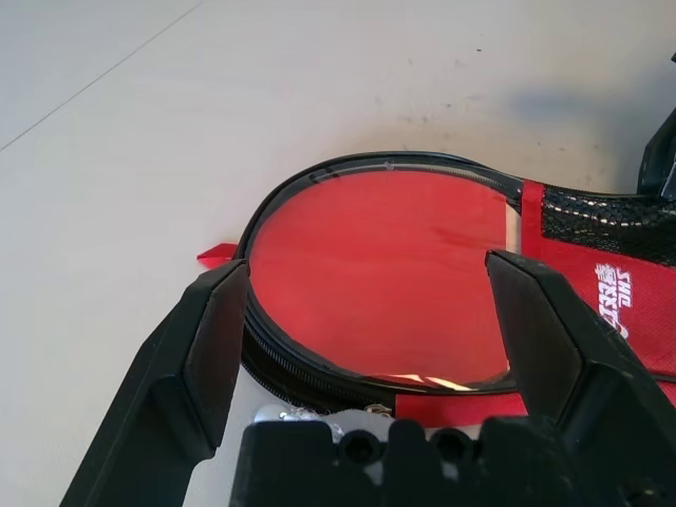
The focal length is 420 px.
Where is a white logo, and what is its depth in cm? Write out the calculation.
Pixel: (614, 280)
Opposite edges: (599, 301), (631, 301)
Apparent size = 631 - 599 = 32 px
Real size ~ 1.5 cm
Depth = focal length * real size / apparent size = 420 * 1.5 / 32 = 19.7 cm
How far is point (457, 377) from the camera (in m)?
0.190
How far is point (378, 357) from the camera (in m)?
0.201
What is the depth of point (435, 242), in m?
0.246
